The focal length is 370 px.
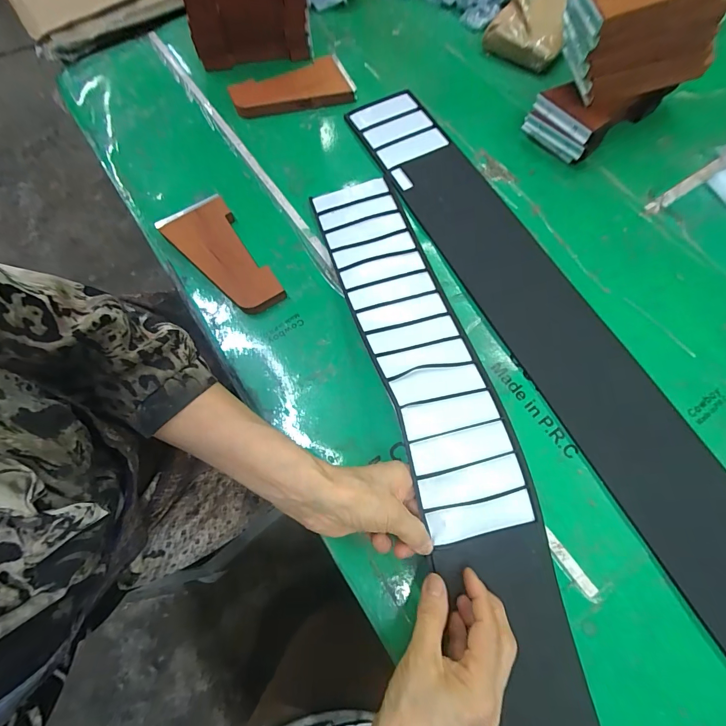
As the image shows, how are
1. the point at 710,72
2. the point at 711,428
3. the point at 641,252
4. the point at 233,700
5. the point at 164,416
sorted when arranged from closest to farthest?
1. the point at 164,416
2. the point at 711,428
3. the point at 641,252
4. the point at 710,72
5. the point at 233,700

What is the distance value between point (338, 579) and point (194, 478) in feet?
2.10

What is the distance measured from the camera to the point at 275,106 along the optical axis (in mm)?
484

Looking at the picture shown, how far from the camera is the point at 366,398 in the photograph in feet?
1.18

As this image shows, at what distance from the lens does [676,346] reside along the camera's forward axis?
36.8cm

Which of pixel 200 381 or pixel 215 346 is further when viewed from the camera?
pixel 215 346

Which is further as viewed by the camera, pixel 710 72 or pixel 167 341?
pixel 710 72

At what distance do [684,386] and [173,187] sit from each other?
0.59 meters

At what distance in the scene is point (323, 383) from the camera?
1.206 ft

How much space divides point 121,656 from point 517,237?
1.18 metres

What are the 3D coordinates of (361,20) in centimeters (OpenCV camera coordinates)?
(-0.4, -52.5, 55.8)

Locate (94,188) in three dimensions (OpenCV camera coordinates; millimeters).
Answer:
(-943, -614, 1285)

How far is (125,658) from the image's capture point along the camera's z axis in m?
0.87

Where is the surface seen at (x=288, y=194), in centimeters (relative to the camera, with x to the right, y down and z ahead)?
(-9.2, -20.7, 45.0)

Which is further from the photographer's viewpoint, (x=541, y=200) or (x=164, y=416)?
(x=541, y=200)

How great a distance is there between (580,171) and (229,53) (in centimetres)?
50.0

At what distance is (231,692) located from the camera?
2.781 feet

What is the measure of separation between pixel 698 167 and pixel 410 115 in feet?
1.16

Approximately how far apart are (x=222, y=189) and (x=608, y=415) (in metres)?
0.52

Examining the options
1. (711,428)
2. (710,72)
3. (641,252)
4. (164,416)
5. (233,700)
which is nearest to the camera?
(164,416)

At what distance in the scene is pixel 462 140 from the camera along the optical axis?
18.24 inches

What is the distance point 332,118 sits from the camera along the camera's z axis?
0.49 metres

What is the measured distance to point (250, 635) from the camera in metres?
0.89
